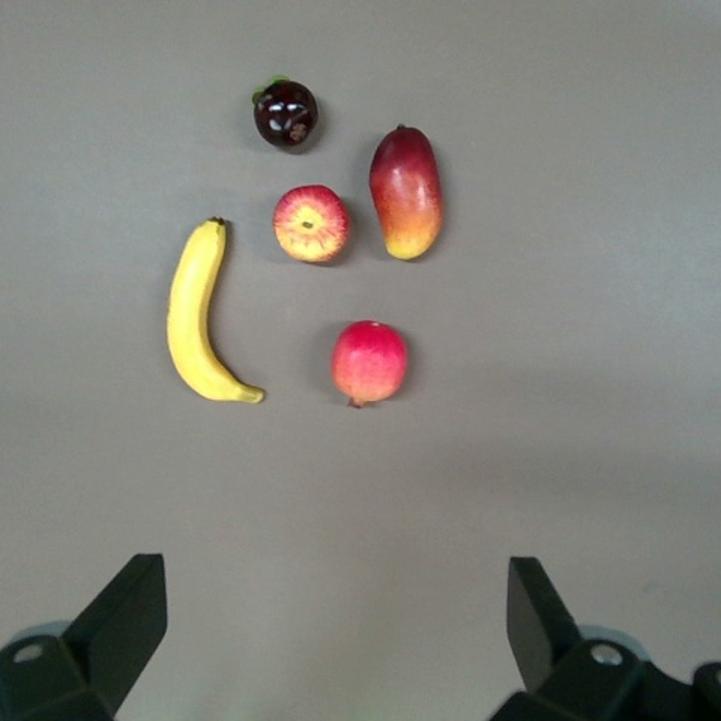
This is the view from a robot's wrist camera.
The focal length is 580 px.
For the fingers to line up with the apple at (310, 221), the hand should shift 4.8 cm left.
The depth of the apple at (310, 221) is 54.2 cm.
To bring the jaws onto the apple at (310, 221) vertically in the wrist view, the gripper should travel 16.4 cm up.
